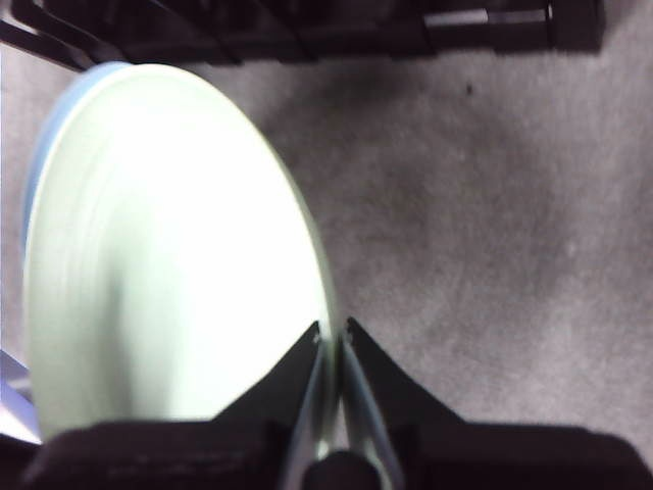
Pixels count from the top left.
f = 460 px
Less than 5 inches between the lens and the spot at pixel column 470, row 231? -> No
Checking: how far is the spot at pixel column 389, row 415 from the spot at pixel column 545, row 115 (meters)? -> Roughly 0.165 meters.
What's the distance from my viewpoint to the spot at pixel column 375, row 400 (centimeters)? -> 8.6 centimeters, roughly.
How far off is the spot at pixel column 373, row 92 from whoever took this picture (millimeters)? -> I'd estimate 244 millimeters.
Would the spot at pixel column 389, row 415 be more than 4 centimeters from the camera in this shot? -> Yes
